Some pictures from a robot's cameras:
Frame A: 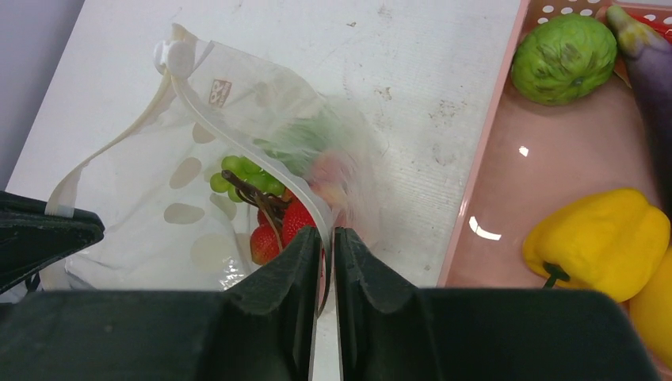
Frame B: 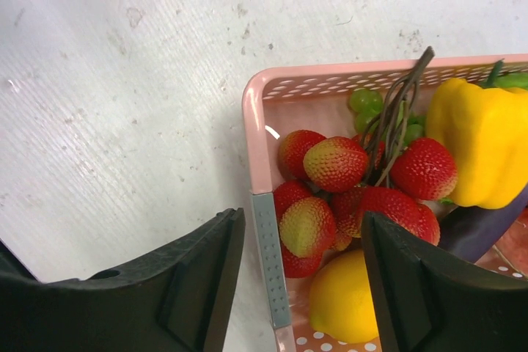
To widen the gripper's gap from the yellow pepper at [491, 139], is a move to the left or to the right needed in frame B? left
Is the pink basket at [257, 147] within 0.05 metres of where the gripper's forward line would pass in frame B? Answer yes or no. yes
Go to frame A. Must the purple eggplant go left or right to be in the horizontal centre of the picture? left
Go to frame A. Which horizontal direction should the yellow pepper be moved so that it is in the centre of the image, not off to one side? left
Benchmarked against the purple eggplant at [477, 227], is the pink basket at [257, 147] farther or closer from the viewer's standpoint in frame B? closer
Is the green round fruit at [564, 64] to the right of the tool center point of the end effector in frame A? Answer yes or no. yes
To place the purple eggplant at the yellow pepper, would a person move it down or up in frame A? down
